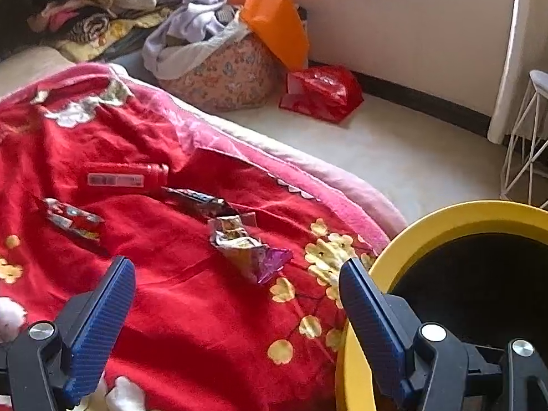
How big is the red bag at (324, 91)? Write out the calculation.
Physical size: about 36.6 cm
Opposite edges: (285, 80), (362, 102)
Size in the image = sqrt((362 - 285)^2 + (102 - 80)^2) = 80 px
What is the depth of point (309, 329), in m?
0.21
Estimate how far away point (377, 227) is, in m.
0.29
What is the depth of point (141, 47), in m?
1.60
